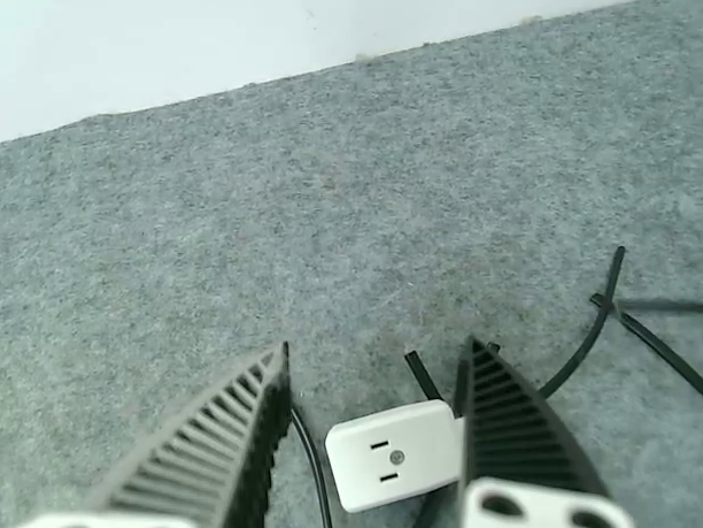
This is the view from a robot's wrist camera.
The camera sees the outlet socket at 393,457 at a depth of 19.3 cm.
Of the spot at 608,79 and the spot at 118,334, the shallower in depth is the spot at 118,334.
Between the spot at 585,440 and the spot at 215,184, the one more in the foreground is the spot at 585,440.
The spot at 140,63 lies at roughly 32.8 cm from the camera.
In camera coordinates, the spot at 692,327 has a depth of 23.5 cm.
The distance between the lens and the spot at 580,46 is 34.6 cm.
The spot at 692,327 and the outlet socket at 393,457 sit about 15.0 cm from each other.
